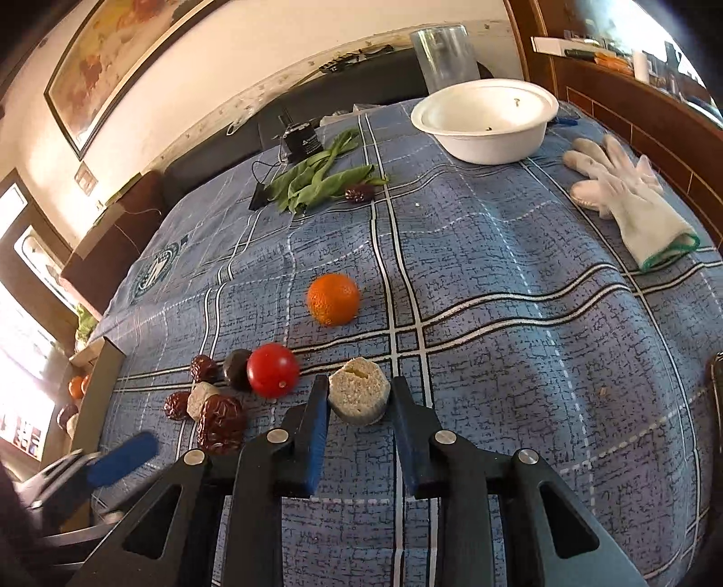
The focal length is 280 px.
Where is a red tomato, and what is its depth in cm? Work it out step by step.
Location: (272, 367)
Edge pixels: (262, 346), (283, 395)
Size in pixels = √((283 − 262)² + (395 − 346)²) = 53 px
True size ≈ 2.9 cm
Depth = focal length × true size / size in pixels = 280 × 2.9 / 53 = 15.3 cm
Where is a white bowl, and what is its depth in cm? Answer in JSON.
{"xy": [483, 121], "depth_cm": 23.1}
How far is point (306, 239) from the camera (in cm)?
21.8
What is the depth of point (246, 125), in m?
1.033
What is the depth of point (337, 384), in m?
0.111
